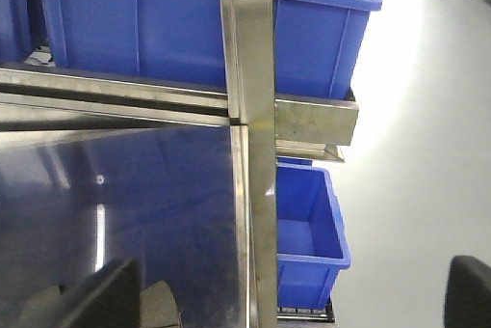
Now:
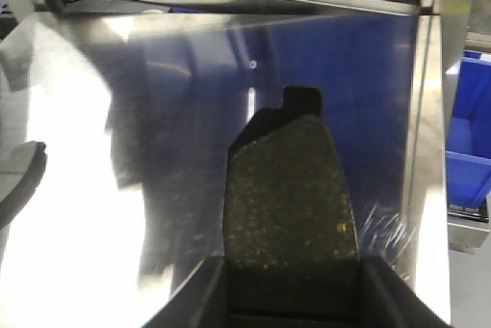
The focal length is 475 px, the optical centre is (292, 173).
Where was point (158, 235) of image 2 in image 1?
out of view
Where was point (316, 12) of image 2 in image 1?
[128, 125]
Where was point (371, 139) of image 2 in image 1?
[179, 246]
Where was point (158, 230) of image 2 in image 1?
out of view
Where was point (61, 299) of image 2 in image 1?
out of view
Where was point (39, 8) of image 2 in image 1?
out of view
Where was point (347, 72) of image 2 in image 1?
[157, 181]
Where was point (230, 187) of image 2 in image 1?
moved
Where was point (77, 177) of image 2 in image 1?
out of view
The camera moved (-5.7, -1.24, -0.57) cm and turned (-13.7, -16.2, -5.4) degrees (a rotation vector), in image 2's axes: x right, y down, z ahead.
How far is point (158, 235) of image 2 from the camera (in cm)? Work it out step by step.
Same point in image 1: out of view, so can't triangulate
Estimated depth ≈ 42.6 cm
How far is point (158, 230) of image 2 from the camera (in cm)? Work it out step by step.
Same point in image 1: out of view, so can't triangulate
Estimated depth ≈ 43.1 cm
